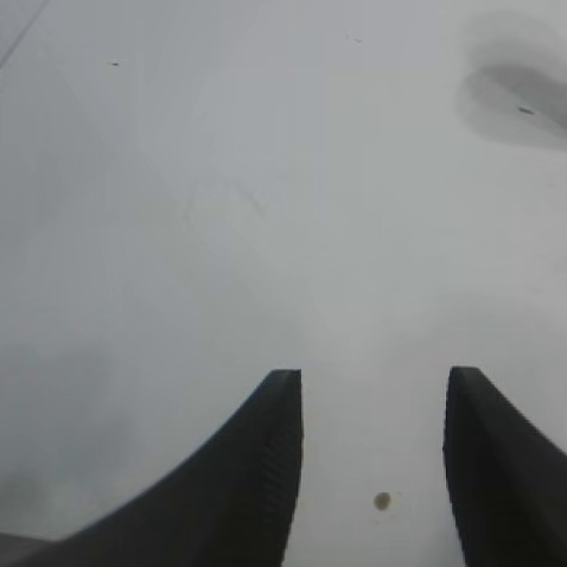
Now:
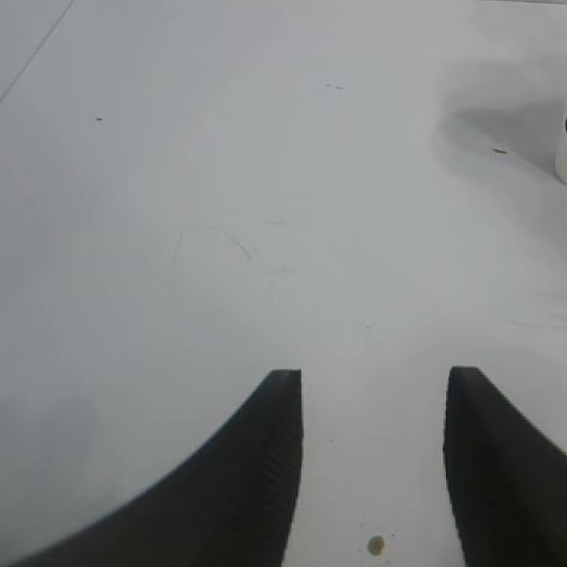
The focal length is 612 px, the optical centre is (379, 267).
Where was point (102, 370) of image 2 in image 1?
[121, 324]
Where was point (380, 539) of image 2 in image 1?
[386, 495]
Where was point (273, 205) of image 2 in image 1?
[292, 162]
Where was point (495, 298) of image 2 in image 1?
[513, 265]
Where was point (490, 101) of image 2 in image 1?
[519, 56]
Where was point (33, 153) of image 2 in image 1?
[51, 99]
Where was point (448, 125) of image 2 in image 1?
[474, 81]
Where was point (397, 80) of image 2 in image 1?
[423, 31]
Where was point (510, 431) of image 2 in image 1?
on the gripper
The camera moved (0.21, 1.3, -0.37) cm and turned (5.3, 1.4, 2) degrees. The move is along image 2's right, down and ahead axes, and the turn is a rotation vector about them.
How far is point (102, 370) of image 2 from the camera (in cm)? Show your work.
Same point in image 1: (121, 324)
Lens distortion: small
Corrected for the turn = (121, 324) rotated by (-5.3, -1.4, -2) degrees = (103, 392)
Disparity in y = 392 − 370 = 22 px
Pixels from centre = 392 − 267 = 125 px
Depth = (focal length × move down − pixels from centre × move ahead) / disparity = (612 × 1.3 − 125 × (-0.37)) / 22 = (795.6 − (-46.25)) / 22 = 841.85 / 22 = 38.3 cm
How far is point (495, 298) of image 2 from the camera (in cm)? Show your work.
Same point in image 1: (513, 265)
Lens distortion: small
Corrected for the turn = (513, 265) rotated by (-5.3, -1.4, -2) degrees = (499, 317)
Disparity in y = 317 − 298 = 19 px
Pixels from centre = 317 − 267 = 50 px
Depth = (focal length × move down − pixels from centre × move ahead) / disparity = (612 × 1.3 − 50 × (-0.37)) / 19 = (795.6 − (-18.5)) / 19 = 814.1 / 19 = 42.8 cm
